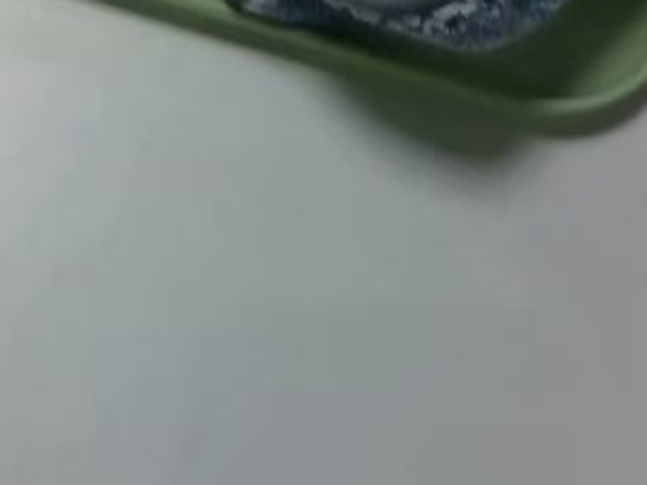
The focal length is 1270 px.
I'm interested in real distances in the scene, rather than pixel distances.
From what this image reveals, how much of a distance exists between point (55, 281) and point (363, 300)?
81 mm

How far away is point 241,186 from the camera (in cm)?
33.9

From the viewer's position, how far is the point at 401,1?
278mm

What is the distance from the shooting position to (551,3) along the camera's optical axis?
301 mm

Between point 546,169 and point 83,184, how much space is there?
125mm

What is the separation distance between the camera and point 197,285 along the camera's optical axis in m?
0.333

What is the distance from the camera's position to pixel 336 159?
13.54 inches

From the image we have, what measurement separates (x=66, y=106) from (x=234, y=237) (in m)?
0.057

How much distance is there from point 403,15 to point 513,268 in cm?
9.2

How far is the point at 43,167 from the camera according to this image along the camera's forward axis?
0.333 metres

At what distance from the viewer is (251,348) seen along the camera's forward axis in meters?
0.332

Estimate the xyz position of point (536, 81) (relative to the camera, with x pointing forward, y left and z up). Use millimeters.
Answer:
(352, -57, 44)

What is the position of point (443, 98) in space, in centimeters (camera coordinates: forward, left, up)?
(35.1, -3.3, 3.9)

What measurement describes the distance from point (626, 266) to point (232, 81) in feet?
0.384

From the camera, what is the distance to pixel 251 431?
1.077 ft

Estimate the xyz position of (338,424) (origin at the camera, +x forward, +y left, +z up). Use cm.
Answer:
(33.1, -0.4, -4.7)

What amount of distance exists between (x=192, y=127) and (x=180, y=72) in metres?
0.015

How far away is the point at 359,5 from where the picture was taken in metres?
0.283
